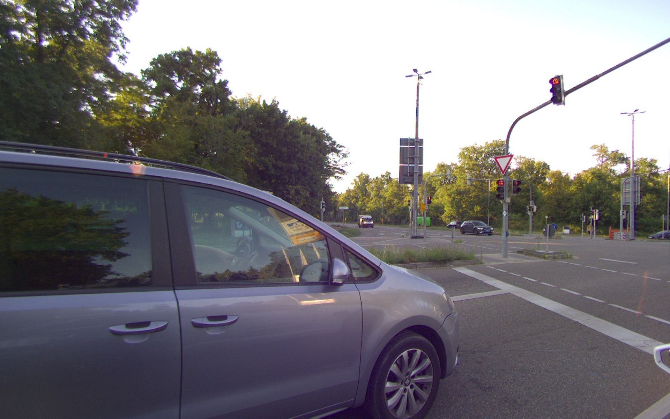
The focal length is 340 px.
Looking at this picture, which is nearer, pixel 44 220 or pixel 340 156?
pixel 44 220

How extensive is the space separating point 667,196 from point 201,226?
85867mm

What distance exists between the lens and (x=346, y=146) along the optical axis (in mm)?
66745

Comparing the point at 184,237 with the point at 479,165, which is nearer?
the point at 184,237

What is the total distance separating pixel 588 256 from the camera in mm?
13827

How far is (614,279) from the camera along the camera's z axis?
8435 millimetres

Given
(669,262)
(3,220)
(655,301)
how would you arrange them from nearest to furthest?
(3,220)
(655,301)
(669,262)

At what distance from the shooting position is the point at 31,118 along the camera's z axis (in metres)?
18.2

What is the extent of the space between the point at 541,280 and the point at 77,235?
9.10m

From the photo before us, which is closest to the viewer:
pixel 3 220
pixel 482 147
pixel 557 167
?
pixel 3 220

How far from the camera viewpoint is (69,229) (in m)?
1.44

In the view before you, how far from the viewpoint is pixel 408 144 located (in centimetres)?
3205

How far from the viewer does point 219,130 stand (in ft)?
85.0

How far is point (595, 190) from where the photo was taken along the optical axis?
56967 mm

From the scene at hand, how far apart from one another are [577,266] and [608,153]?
86611 mm

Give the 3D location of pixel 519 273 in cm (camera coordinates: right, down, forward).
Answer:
(475, 155, 897)

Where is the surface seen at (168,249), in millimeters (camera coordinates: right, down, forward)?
(-1419, 300, 2885)

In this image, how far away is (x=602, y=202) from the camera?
56.2 metres

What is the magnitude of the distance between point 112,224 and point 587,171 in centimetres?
8494

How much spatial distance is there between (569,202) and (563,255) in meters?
56.3

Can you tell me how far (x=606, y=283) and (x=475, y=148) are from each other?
2921 inches

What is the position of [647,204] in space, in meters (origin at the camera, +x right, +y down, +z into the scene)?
(55.60, -1.37, 61.60)

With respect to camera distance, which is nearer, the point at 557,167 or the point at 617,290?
the point at 617,290
